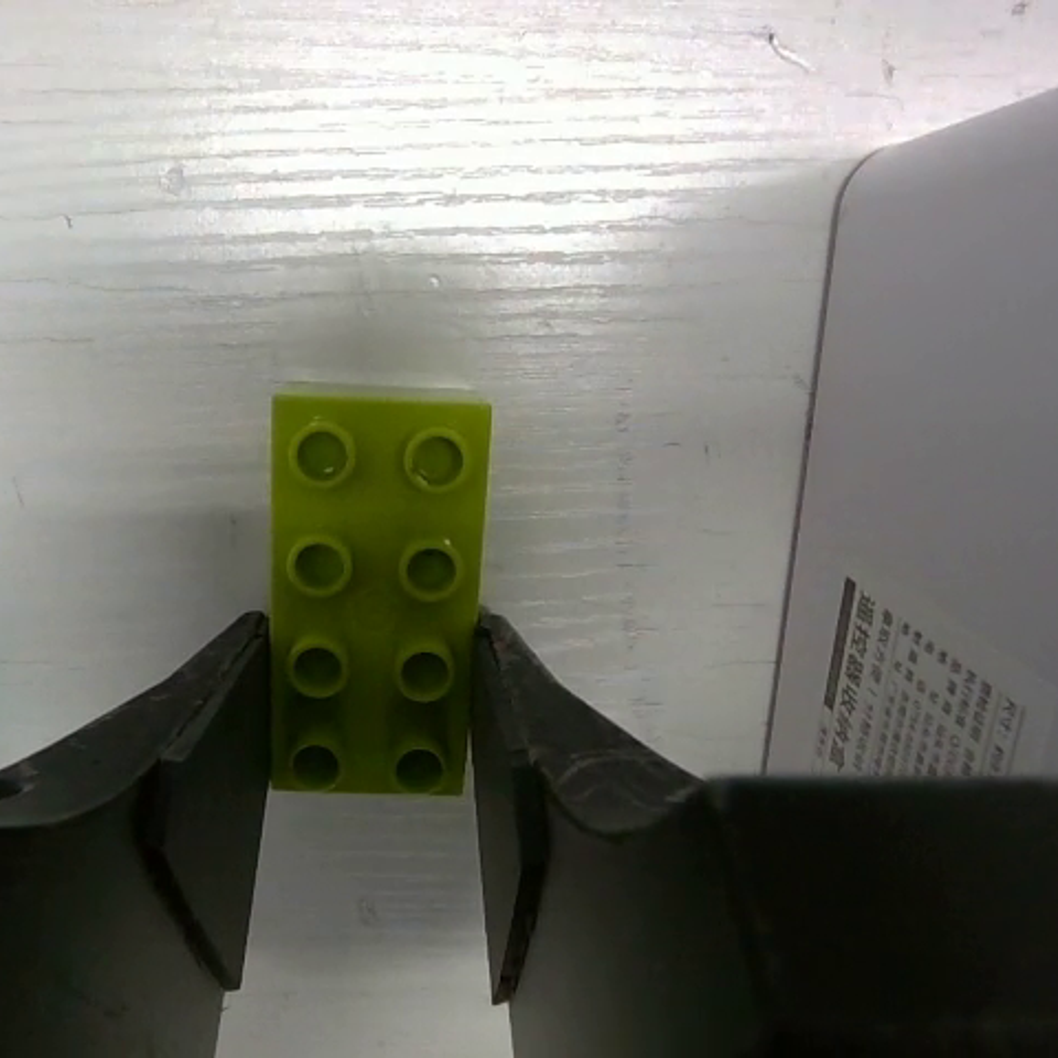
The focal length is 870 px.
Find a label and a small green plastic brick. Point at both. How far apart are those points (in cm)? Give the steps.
Label: pixel (922, 699), depth ≈ 11.0 cm
Small green plastic brick: pixel (380, 468), depth ≈ 12.8 cm
Offset in the image plane ≈ 7.6 cm
Depth offset = 12.8 − 11.0 = 1.8 cm
Straight-line distance = √(offset in the image plane² + depth offset²) = √(7.6² + 1.8²) = 7.8 cm
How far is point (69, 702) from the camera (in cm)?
15.4
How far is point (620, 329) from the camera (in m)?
0.14
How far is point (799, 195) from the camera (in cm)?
13.4
